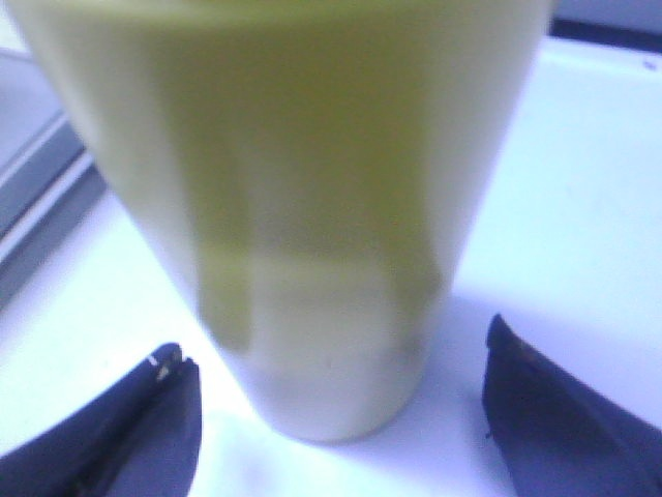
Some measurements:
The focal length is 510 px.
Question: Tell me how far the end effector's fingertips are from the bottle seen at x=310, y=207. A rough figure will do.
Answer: The distance from the fingertips to the bottle seen at x=310, y=207 is 65 mm.

